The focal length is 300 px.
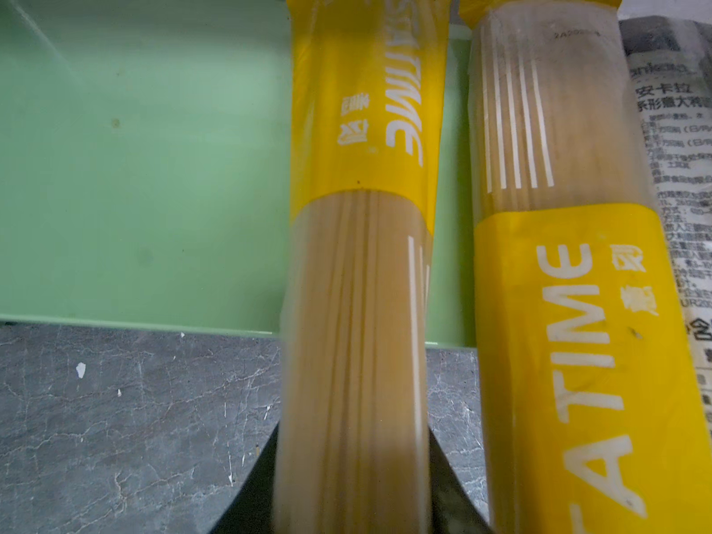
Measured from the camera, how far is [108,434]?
0.685 ft

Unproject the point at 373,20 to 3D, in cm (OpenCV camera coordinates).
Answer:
(0.7, -9.3, 11.7)

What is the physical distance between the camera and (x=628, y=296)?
0.090 m

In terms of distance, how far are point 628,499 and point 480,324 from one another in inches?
2.08

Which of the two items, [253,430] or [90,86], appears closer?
[90,86]

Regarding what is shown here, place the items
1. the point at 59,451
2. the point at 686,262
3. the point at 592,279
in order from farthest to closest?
the point at 59,451 → the point at 686,262 → the point at 592,279

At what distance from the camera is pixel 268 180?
0.139m

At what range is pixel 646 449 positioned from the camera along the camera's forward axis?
76 millimetres

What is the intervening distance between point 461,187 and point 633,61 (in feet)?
0.367

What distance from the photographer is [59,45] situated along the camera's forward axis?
0.151 meters

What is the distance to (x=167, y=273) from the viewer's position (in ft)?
0.402

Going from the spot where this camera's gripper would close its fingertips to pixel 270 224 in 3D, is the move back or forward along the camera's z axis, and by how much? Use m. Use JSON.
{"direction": "forward", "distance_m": 0.036}

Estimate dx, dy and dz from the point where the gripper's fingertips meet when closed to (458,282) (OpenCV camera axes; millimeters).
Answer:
(45, -41, 32)

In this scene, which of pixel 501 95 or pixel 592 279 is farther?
pixel 501 95

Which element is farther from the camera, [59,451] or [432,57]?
[59,451]

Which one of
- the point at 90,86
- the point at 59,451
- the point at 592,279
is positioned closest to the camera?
the point at 592,279

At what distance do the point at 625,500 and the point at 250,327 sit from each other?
118 millimetres

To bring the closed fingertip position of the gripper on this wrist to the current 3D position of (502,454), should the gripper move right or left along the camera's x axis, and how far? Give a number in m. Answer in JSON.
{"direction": "right", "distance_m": 0.045}

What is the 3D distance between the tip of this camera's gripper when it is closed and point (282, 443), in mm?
33

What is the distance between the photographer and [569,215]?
0.103m

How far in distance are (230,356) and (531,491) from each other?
20.8 centimetres

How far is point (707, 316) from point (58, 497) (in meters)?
0.353

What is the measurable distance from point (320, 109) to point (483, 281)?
0.276 ft

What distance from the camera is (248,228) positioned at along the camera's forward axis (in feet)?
0.431

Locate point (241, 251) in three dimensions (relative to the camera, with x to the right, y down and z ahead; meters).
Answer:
(-0.049, -0.006, 0.128)

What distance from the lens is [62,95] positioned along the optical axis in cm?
14.2

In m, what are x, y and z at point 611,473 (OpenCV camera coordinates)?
(0.061, 0.047, 0.075)
